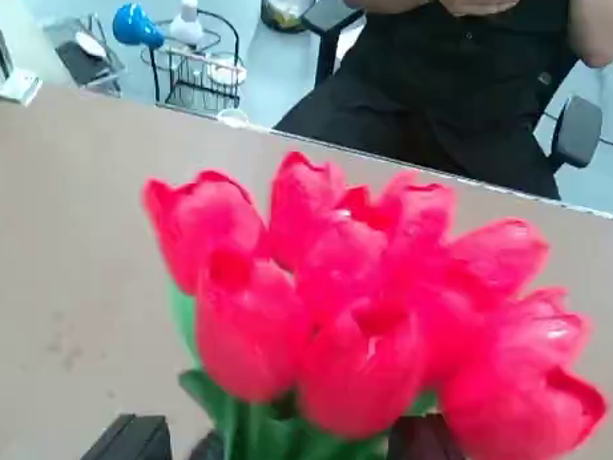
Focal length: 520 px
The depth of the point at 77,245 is 53.5 centimeters.
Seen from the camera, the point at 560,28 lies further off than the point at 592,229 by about 26.0 centimeters.
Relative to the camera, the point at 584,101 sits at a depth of 101.5 centimeters.
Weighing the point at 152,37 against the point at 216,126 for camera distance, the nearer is the point at 216,126.
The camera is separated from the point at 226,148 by 65.2 centimeters.
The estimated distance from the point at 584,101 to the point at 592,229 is 45.5 centimeters.
